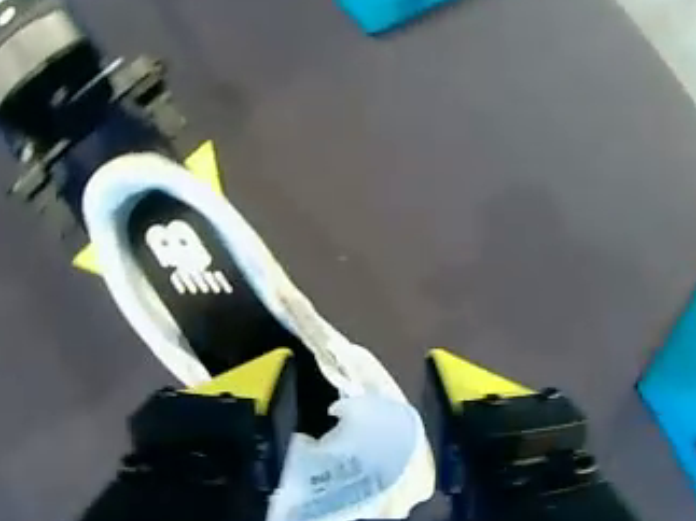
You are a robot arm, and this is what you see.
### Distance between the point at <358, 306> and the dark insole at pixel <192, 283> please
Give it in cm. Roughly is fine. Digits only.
12

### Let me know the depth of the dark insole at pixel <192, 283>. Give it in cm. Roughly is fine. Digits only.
27

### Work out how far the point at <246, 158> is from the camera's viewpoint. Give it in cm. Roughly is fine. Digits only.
33

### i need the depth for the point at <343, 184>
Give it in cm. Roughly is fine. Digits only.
34

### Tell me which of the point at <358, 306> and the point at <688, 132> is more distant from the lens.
point at <688, 132>

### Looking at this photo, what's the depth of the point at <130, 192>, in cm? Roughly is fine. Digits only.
23

